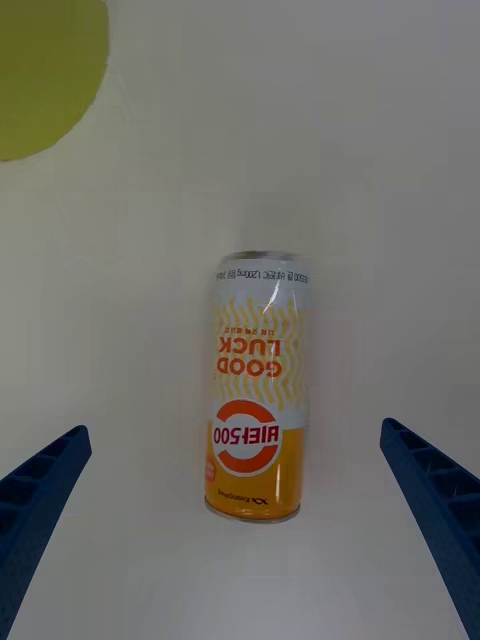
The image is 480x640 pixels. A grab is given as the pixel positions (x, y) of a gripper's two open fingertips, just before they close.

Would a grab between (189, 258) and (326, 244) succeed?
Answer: No

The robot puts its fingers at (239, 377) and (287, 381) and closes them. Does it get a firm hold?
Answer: No

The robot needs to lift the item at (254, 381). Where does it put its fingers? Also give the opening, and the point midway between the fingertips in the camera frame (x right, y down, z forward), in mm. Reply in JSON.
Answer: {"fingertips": [[199, 374], [329, 384]], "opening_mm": 73, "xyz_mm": [14, 32, 221]}

